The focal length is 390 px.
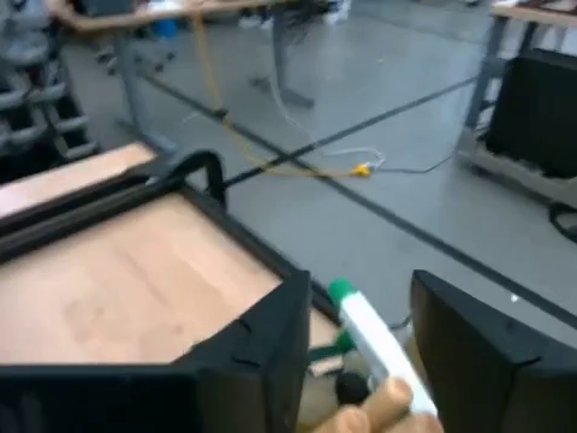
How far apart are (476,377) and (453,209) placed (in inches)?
80.29

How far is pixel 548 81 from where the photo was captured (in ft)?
5.632

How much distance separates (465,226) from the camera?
1817 millimetres

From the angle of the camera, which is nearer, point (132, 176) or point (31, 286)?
point (31, 286)

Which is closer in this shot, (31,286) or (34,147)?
(31,286)

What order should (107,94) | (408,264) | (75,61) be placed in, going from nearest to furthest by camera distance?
1. (408,264)
2. (107,94)
3. (75,61)

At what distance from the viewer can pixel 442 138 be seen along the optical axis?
2.524 m

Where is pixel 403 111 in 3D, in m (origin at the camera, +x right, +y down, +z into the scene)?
(0.878, -0.802, 2.866)

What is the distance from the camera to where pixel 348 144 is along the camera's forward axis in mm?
2457

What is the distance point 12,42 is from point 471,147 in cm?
229.6

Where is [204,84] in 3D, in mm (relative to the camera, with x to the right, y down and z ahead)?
(-681, -1085, 3230)

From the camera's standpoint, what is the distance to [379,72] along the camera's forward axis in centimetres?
348.1

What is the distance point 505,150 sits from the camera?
2.033 m

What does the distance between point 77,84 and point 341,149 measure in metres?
2.263

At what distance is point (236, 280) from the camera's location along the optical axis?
18.46 inches

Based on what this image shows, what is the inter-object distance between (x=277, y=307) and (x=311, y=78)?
3497 millimetres

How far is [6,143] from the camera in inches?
73.25
